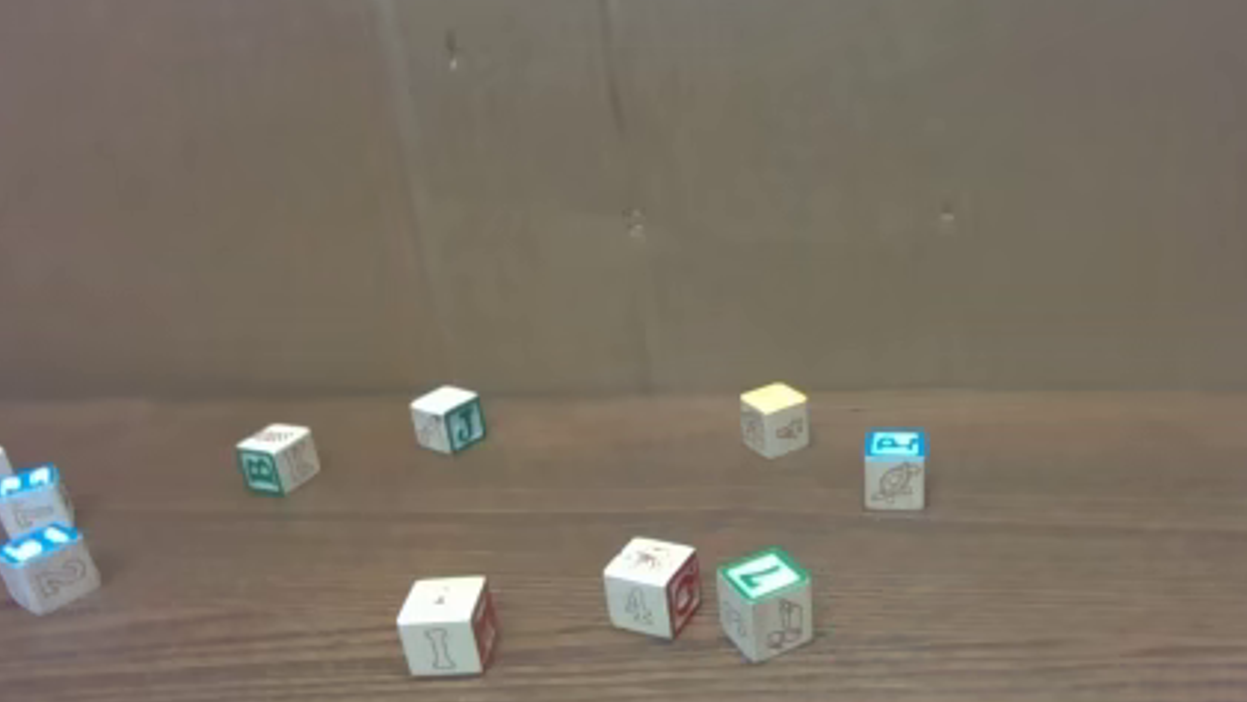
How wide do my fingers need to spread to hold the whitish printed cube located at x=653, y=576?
1.6 inches.

